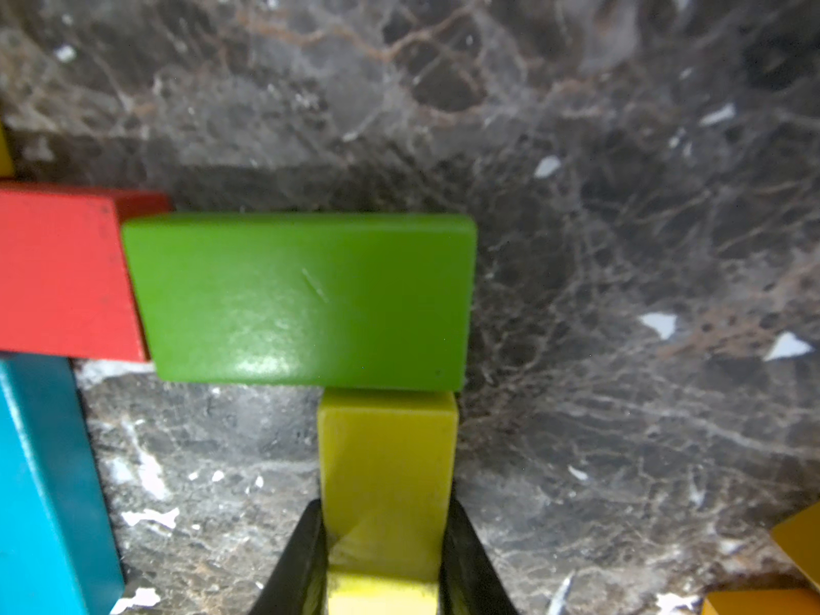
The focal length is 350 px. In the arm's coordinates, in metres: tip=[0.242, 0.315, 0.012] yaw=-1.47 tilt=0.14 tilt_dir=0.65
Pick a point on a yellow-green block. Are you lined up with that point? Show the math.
Yellow-green block: at (387, 434)
Where the gripper would land: (382, 509)
Gap right in the picture ≈ 0.001 m
Gap up in the picture ≈ 0.034 m
Picture right, in the arm's axes = (cos(yaw), sin(yaw)) = (cos(-1.47), sin(-1.47)) = (0.101, -0.995)
Picture up, in the arm's axes = (-sin(yaw), cos(yaw)) = (0.995, 0.101)
Move = gap right * picture right + gap up * picture up = 0.001 * (0.101, -0.995) + 0.034 * (0.995, 0.101) = (0.034, 0.002) m
Goal = tip + move = (0.242, 0.315) + (0.034, 0.002) = (0.276, 0.317) m
Distance to move = sqrt(0.034^2 + 0.002^2) = 0.034 m
Lined up (within 0.02 m)? 0.034 >= 0.02, so no
